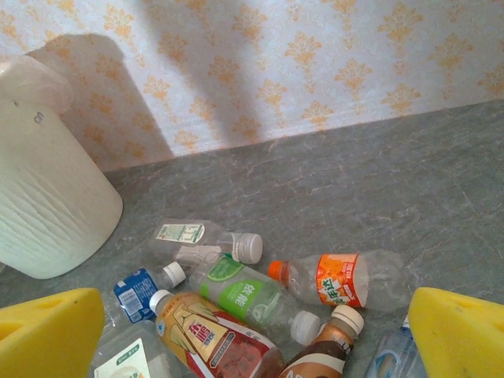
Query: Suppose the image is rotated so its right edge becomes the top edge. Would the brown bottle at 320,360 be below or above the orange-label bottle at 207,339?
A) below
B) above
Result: B) above
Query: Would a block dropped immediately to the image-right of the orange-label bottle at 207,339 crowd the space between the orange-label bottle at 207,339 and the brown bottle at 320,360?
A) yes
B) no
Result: A) yes
